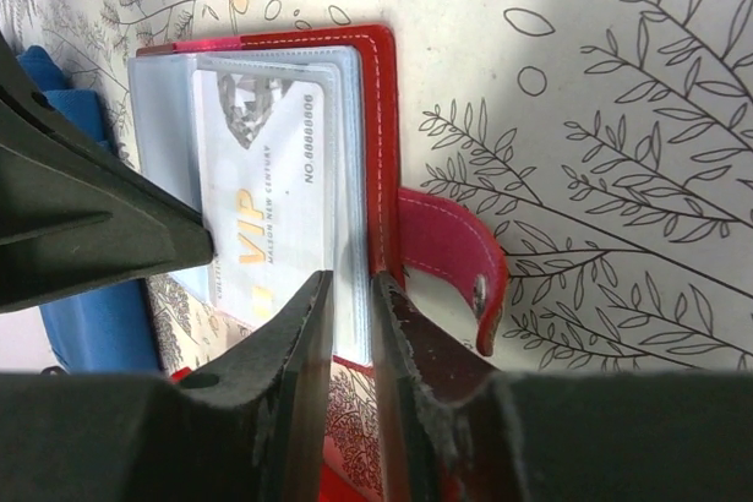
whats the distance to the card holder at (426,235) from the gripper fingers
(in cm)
2.7
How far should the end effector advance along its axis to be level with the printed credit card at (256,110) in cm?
4.7
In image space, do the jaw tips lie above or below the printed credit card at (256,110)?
below
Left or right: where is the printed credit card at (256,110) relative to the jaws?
left
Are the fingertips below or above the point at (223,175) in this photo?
below
